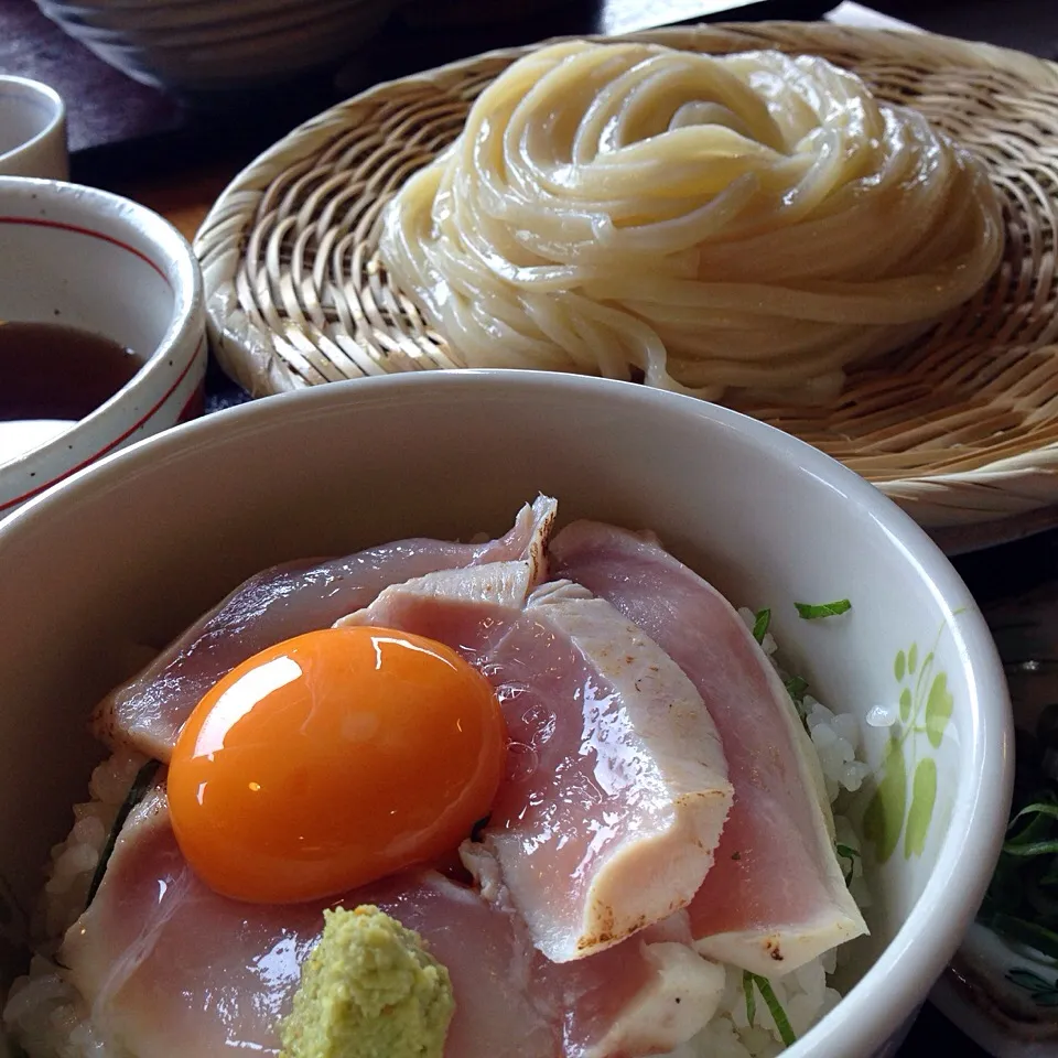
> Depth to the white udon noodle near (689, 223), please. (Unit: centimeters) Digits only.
34.6
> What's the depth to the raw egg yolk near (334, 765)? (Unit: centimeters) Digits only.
20.2
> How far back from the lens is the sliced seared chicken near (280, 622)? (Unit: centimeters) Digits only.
23.0
